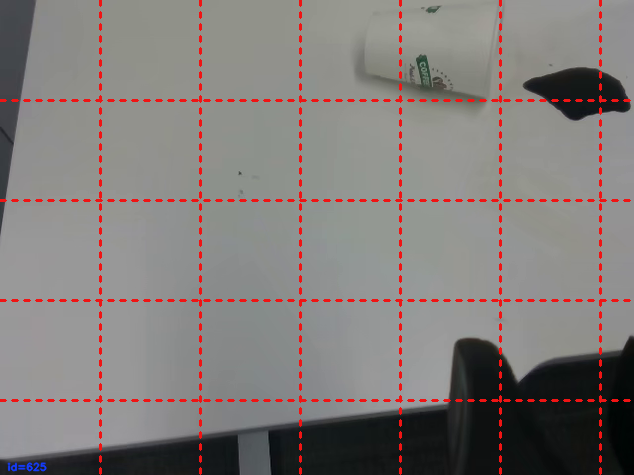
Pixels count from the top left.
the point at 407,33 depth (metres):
0.578
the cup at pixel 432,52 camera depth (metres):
0.577
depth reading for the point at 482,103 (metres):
0.600
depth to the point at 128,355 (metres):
0.498
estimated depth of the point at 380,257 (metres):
0.527
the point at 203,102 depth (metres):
0.616
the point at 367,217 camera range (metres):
0.547
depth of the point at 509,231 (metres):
0.533
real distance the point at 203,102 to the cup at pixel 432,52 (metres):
0.231
